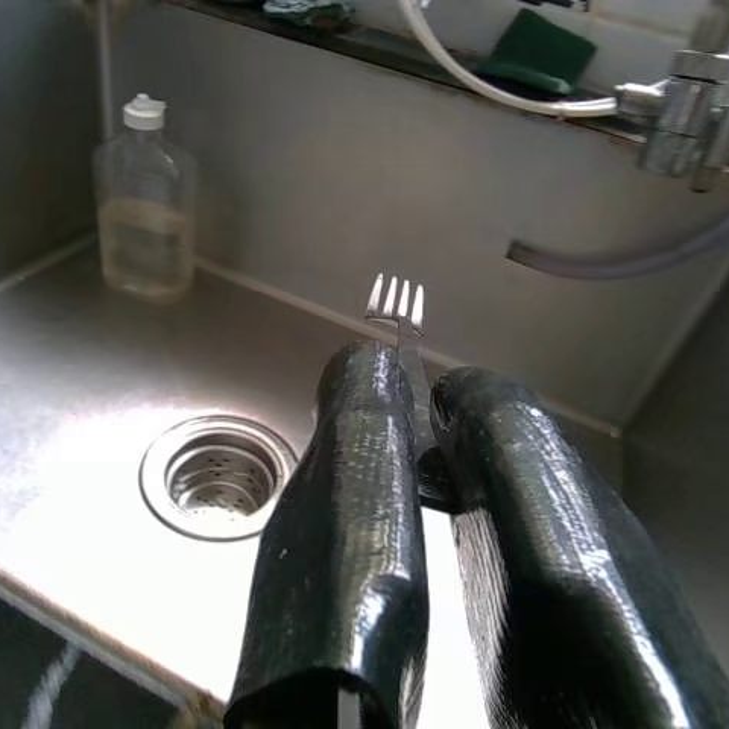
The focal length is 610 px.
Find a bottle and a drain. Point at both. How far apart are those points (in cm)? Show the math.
Bottle: pixel (143, 173), depth ≈ 47.8 cm
Drain: pixel (214, 471), depth ≈ 43.6 cm
Offset in the image plane ≈ 23.5 cm
Depth offset = 47.8 − 43.6 = 4.2 cm
Total distance = √(offset in the image plane² + depth offset²) = √(23.5² + 4.2²) = 23.9 cm
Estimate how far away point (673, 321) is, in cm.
43.6
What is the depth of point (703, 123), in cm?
27.1
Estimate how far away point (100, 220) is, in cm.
50.8
